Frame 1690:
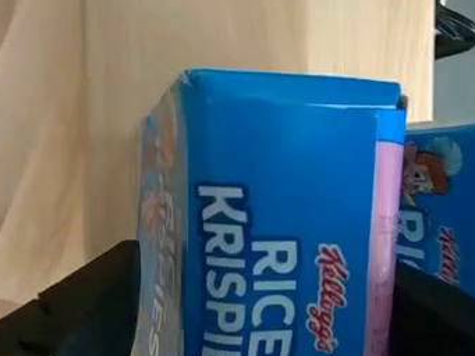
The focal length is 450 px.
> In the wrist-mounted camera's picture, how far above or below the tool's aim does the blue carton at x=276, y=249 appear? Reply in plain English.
2.0 centimeters up.
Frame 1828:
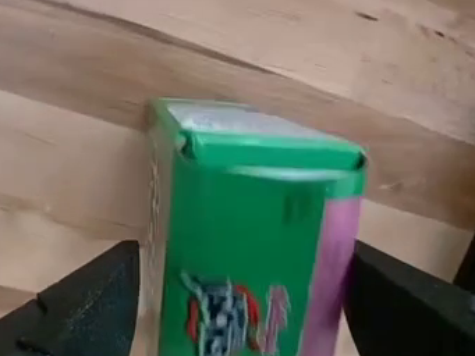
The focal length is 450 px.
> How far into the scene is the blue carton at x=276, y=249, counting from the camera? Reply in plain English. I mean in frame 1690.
The blue carton at x=276, y=249 sits about 7.2 centimeters away.
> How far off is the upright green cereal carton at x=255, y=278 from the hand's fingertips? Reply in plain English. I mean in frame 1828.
My estimate: 2.0 centimeters.
